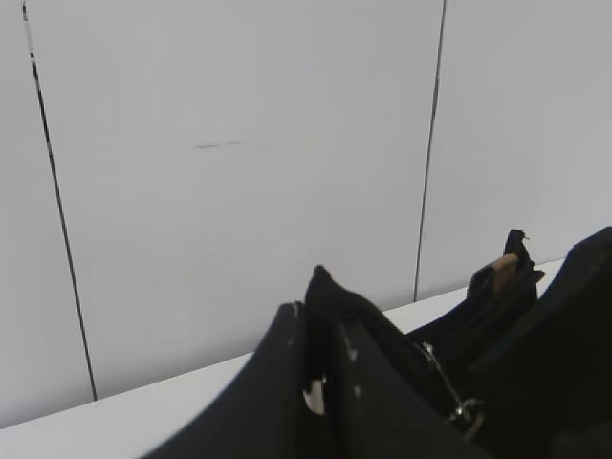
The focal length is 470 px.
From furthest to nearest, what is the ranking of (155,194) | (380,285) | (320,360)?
(380,285), (155,194), (320,360)

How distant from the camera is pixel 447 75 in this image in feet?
1.641

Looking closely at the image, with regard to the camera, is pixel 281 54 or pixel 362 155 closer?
pixel 281 54

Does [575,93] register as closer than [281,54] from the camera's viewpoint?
No

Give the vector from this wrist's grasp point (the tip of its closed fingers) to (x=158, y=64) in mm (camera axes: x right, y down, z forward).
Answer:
(-119, -152, 251)

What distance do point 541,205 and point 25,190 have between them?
0.616 meters

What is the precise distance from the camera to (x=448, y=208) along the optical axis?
1.889 ft

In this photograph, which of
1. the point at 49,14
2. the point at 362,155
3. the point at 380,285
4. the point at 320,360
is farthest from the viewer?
the point at 380,285

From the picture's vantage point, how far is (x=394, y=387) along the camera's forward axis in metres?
0.080

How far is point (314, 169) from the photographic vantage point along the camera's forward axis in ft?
1.542

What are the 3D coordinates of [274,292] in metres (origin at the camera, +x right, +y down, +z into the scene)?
(-0.033, 0.084, 0.504)

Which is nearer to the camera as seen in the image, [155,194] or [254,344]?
[155,194]

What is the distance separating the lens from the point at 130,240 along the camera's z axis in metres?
0.411

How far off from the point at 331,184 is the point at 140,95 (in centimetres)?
20.3

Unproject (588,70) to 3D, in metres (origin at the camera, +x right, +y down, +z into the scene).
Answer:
(0.356, -0.181, 0.598)

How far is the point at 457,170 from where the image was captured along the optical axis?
0.559m

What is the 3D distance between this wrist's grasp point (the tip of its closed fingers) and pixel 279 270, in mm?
379

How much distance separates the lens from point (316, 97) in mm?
442

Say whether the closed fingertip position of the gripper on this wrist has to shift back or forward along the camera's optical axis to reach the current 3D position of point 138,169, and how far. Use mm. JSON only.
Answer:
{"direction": "forward", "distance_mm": 273}

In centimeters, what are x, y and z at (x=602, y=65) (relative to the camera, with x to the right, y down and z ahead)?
(38.0, -19.0, 60.7)

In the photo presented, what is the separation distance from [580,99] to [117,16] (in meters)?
0.559

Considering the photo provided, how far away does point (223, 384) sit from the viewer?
458mm

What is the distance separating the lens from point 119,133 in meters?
0.376

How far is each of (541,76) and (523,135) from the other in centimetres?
7.1

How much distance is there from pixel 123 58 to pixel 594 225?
2.324ft

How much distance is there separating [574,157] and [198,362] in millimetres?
555

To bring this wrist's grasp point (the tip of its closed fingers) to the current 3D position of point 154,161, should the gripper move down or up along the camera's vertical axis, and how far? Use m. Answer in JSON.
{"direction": "up", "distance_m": 0.080}
